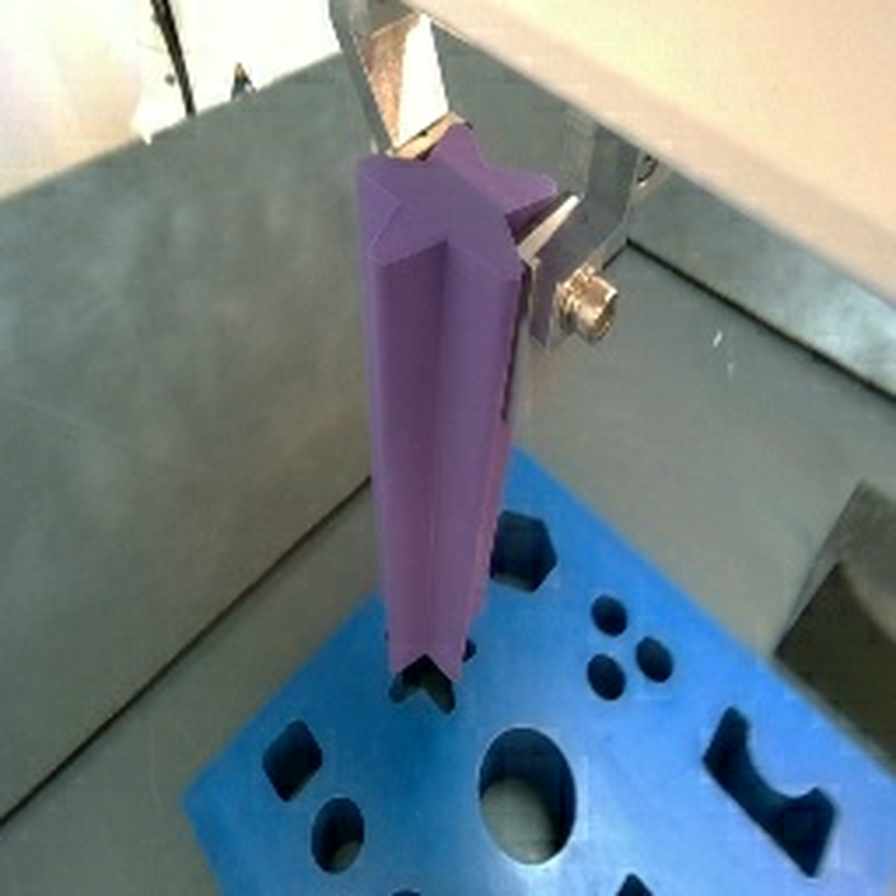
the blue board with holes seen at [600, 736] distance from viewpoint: 0.248 m.
